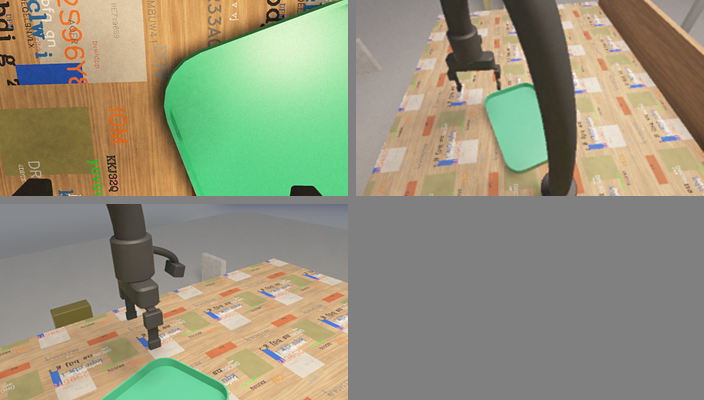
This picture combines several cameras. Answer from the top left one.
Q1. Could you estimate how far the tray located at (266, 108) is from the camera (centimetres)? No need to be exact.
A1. 22 cm

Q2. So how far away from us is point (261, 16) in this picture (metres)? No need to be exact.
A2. 0.20 m

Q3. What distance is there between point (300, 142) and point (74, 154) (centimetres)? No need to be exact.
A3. 20 cm

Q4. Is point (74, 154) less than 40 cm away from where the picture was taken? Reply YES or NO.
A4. YES

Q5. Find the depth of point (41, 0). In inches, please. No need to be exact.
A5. 8 in

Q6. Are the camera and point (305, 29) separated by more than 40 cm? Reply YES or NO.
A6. NO

